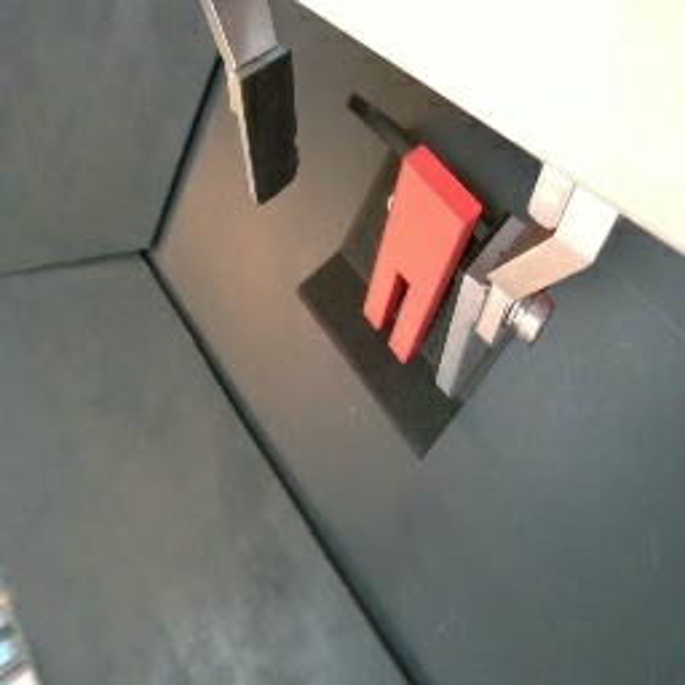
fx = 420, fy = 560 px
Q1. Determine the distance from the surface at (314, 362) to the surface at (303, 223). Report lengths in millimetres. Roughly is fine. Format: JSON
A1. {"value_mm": 83}

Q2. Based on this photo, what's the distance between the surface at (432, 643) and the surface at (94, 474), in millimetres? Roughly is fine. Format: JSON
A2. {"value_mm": 291}

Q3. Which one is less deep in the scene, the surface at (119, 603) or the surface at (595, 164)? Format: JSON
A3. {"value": "surface at (595, 164)"}

